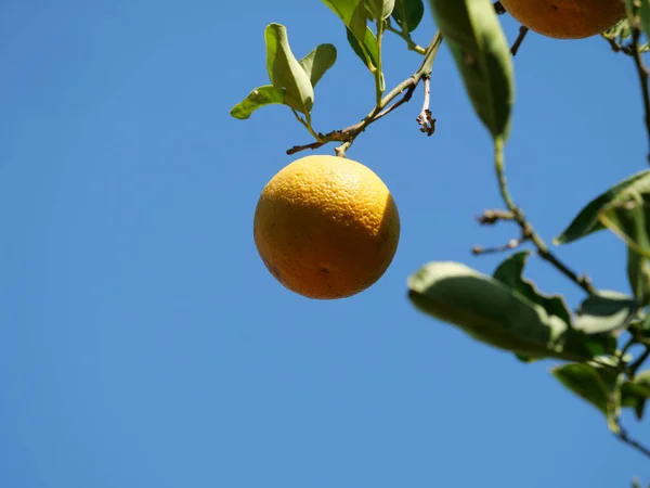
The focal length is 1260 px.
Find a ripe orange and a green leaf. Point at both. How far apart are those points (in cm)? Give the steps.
Ripe orange: at (326, 227), depth ≈ 64.6 cm
Green leaf: at (499, 313), depth ≈ 46.7 cm
Offset across the image ≈ 7.3 cm
Depth offset = 64.6 - 46.7 = 17.9 cm
Distance = √(offset across the image² + depth offset²) = √(7.3² + 17.9²) = 19.3 cm
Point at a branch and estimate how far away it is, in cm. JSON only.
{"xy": [379, 107], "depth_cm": 69.2}
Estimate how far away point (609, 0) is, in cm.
62.6
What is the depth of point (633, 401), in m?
0.501
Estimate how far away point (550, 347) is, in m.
0.476
